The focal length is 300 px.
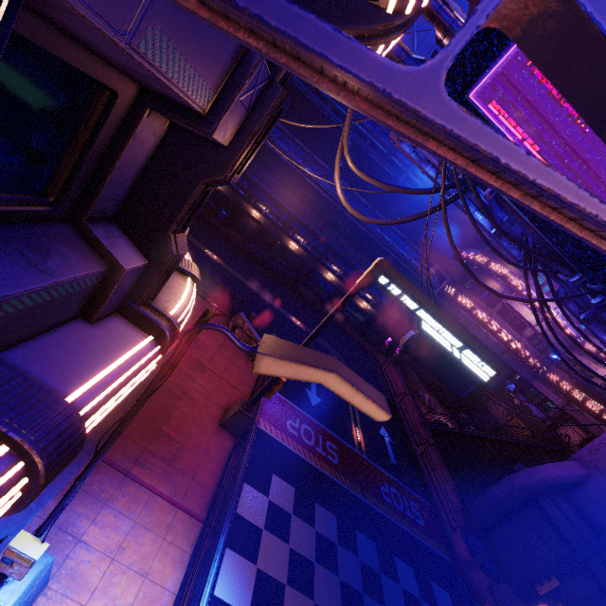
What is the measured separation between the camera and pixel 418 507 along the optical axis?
1430 centimetres

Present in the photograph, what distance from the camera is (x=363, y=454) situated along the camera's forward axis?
14750 millimetres

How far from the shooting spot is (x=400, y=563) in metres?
10.7

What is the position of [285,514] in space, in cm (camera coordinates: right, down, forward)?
(-52, 634, 907)

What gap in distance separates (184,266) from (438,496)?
58.5 ft

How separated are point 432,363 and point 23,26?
974 centimetres

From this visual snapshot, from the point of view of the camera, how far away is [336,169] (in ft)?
31.2

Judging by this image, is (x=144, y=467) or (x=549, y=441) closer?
(x=144, y=467)

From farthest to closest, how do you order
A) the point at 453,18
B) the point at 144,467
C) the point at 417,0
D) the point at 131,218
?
the point at 453,18 → the point at 144,467 → the point at 131,218 → the point at 417,0

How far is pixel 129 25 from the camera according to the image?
1431 millimetres

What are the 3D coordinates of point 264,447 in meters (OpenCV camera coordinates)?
(-1.35, 5.07, 10.65)

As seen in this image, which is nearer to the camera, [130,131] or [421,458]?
[130,131]

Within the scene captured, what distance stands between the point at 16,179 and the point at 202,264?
17760mm

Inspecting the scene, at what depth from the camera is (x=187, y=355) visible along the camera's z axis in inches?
448

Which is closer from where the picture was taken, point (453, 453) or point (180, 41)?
point (180, 41)

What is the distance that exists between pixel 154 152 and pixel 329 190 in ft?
90.2

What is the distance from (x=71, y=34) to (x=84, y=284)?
1.84 m

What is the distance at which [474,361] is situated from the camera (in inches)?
356

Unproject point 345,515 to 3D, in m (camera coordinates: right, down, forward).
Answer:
(1.49, 7.51, 10.71)

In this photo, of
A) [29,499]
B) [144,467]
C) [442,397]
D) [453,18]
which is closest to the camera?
[29,499]

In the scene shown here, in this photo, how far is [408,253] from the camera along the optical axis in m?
30.9

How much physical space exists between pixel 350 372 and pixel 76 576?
622 centimetres

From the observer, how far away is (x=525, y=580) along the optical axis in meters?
13.6
